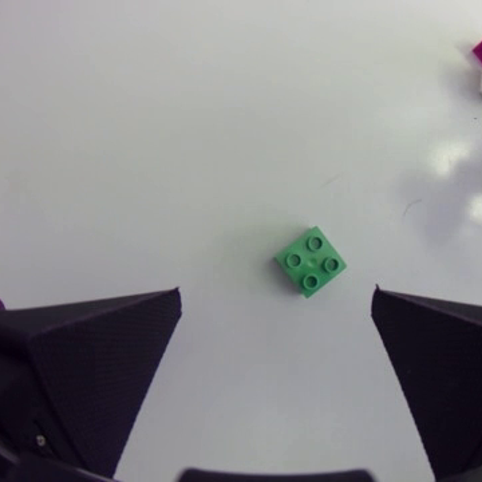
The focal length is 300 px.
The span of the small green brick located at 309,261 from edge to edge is 3.1 cm.
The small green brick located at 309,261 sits 17.6 cm from the camera.
